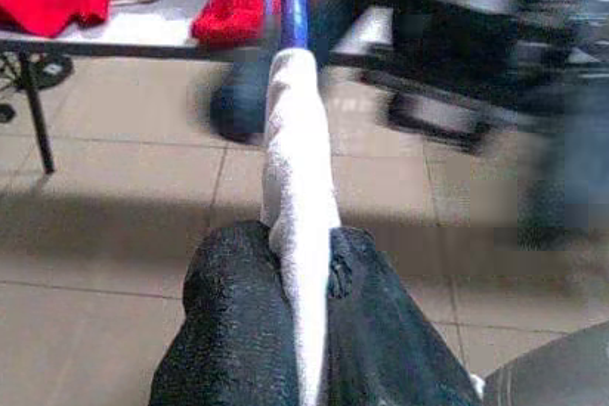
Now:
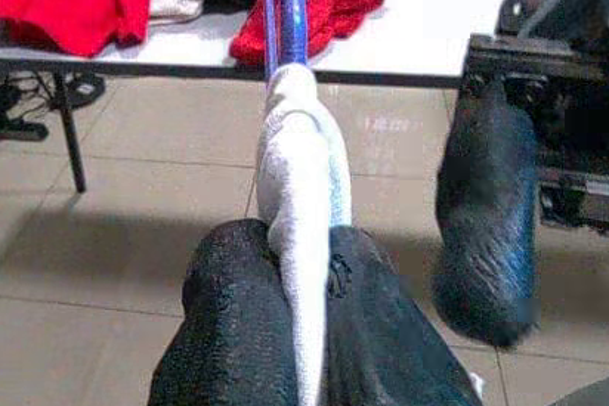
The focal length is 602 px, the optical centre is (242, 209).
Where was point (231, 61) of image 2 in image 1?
[193, 41]
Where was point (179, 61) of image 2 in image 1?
[142, 41]
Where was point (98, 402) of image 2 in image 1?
[69, 381]
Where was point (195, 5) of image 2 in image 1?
out of view
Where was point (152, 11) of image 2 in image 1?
out of view
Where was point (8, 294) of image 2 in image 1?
out of view
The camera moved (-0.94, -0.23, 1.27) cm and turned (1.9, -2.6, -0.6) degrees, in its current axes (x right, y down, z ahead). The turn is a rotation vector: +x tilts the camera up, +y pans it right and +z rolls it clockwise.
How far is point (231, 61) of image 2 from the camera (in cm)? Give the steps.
Same point in image 1: (193, 41)
Lens distortion: small
With the camera's turn undone = (193, 41) rotated by (-1.9, 2.6, 0.6) degrees = (222, 62)
Shift in x = 222 - 231 = -9 px, too small to triangulate
Depth by eye ≈ 62.7 cm
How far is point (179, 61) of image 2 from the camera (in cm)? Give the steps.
Same point in image 1: (142, 41)
Lens distortion: small
With the camera's turn undone = (142, 41) rotated by (-1.9, 2.6, 0.6) degrees = (172, 62)
Shift in x = 172 - 179 = -7 px, too small to triangulate
Depth by eye ≈ 63.1 cm
